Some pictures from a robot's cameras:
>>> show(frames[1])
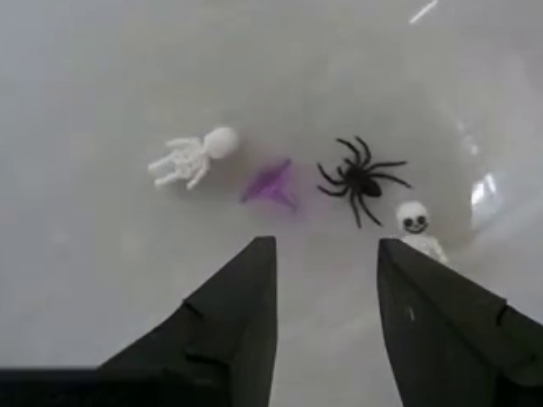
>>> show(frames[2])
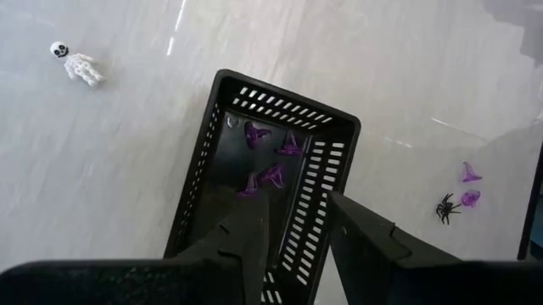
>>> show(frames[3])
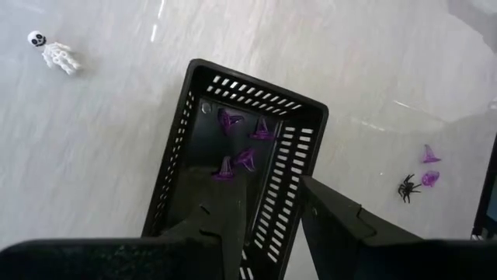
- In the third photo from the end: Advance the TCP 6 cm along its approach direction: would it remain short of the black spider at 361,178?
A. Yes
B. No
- A
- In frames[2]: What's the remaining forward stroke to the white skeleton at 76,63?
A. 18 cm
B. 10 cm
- B
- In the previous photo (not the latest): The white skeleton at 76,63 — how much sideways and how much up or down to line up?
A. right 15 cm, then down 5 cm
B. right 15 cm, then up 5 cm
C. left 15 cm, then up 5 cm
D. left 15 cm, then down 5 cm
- C
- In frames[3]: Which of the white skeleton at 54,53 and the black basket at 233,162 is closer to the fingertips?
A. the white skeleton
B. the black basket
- B
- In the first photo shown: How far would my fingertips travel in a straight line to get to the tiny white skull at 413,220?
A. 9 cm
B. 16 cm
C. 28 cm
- A
